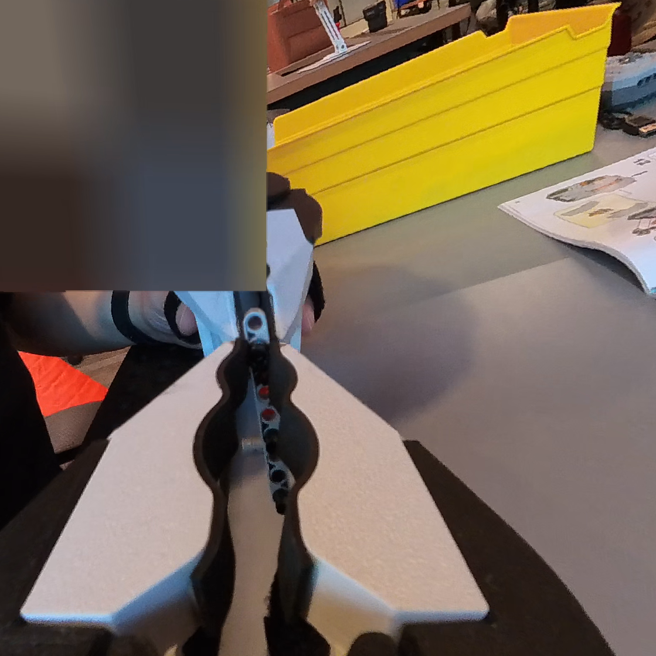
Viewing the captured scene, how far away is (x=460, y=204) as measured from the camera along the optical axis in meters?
0.469

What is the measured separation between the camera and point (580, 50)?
0.427 meters

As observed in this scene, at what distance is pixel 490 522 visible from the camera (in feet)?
0.258

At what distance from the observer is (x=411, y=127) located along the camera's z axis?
44.2 cm

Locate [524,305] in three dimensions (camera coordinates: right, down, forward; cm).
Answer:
(10.9, -0.9, 29.8)

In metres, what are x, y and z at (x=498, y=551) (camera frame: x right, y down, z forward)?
(0.025, 0.035, 0.073)

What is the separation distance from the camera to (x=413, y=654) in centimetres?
5.8

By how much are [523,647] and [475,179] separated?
46.0 centimetres

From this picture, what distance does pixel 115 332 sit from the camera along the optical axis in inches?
13.96

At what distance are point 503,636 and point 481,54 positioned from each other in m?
0.658

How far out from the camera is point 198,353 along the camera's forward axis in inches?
13.16

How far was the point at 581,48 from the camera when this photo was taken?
426mm

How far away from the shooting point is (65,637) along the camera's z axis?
5.2 centimetres

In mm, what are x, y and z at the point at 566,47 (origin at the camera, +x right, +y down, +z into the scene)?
(173, -206, 424)
